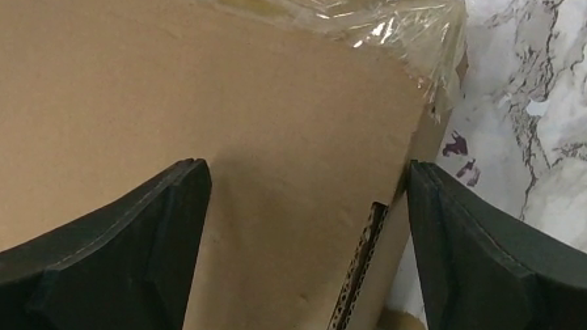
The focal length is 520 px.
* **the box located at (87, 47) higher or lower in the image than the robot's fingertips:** Higher.
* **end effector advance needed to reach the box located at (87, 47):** 5.1 cm.
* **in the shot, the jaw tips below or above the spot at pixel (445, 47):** Below.
